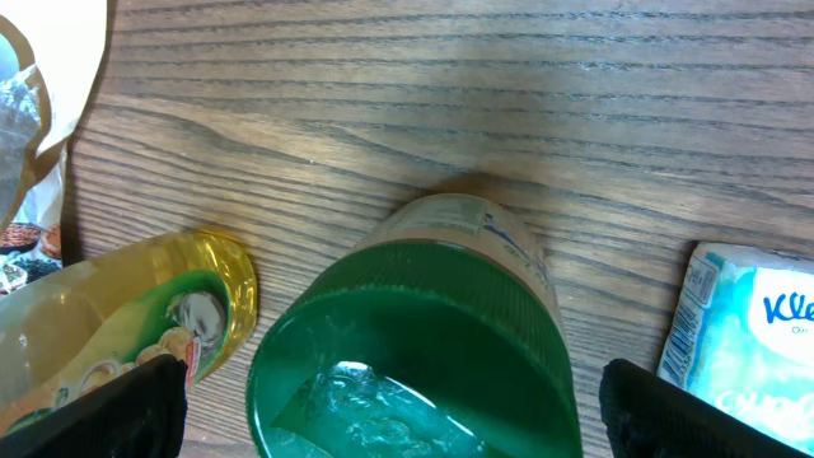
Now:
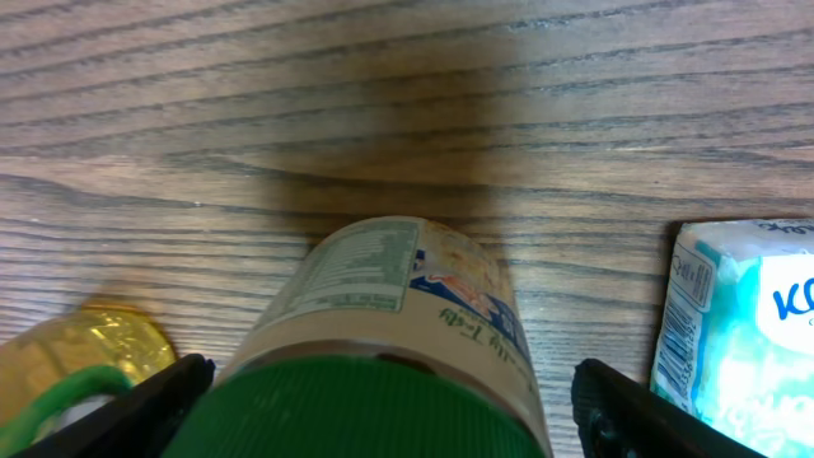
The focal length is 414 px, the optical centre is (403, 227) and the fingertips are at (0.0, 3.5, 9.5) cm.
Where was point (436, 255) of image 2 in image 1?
[501, 220]
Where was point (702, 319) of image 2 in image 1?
[703, 314]
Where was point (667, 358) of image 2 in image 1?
[671, 354]
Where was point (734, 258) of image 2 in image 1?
[734, 264]
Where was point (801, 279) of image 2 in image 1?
[788, 291]
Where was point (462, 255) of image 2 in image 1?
[518, 227]
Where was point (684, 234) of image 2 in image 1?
[699, 249]
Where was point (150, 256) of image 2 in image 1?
[262, 198]
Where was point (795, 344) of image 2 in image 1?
[779, 347]
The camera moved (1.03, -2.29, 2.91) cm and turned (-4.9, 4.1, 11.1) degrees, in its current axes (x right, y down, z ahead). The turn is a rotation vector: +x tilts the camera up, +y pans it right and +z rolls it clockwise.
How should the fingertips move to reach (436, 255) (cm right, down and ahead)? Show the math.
Match in image 1: (501, 220)
Lens distortion: small
Without the rotation = (501, 220) rotated by (4.9, -4.1, -11.1) degrees = (464, 169)
Parallax in y = 169 - 255 = -86 px
Pixels from centre = 169 - 227 = -58 px
Depth = (focal length * move down - pixels from centre * move ahead) / parallax = (414 * (-2.29) - (-58) * 2.91) / (-86) = (-948.06 - (-168.78)) / (-86) = -779.28 / (-86) = 9.1 cm
Right of the camera = (x - centre x) * depth / focal length = (436 - 403) * 9.1 / 414 = 0.7 cm
Down from the camera = (y - centre y) * depth / focal length = (255 - 227) * 9.1 / 414 = 0.6 cm
From the fingertips = (right, down, depth) - fingertips = (0.7, 0.6, 9.1) - (0.0, 3.5, 9.5) = (0.7, -2.9, -0.4) cm
Between the fingers? no
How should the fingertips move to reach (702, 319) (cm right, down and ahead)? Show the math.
Match in image 1: (703, 314)
Lens distortion: small
Without the rotation = (703, 314) rotated by (4.9, -4.1, -11.1) degrees = (665, 222)
Parallax in y = 222 - 319 = -97 px
Pixels from centre = 222 - 227 = -5 px
Depth = (focal length * move down - pixels from centre * move ahead) / parallax = (414 * (-2.29) - (-5) * 2.91) / (-97) = (-948.06 - (-14.55)) / (-97) = -933.51 / (-97) = 9.6 cm
Right of the camera ≈ 7.1 cm
Down from the camera ≈ 2.2 cm
From the fingertips = (right, down, depth) - fingertips = (7.1, 2.2, 9.6) - (0.0, 3.5, 9.5) = (7.1, -1.3, 0.1) cm
Between the fingers? no
